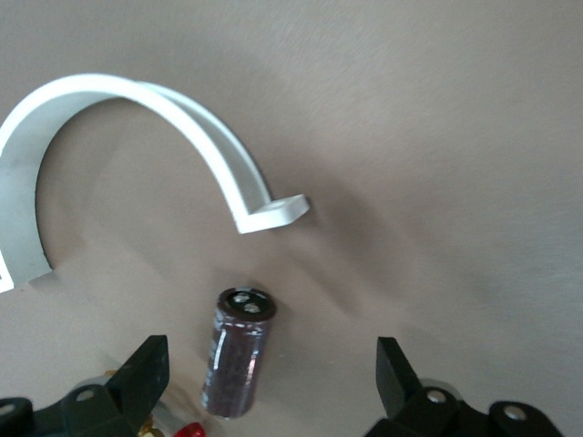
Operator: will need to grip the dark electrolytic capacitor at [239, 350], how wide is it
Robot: 25 mm
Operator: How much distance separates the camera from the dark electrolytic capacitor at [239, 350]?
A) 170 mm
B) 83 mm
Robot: A
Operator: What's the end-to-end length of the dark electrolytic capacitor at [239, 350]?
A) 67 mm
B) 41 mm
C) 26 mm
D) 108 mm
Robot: A
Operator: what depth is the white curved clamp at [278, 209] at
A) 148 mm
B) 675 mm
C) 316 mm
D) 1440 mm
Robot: A
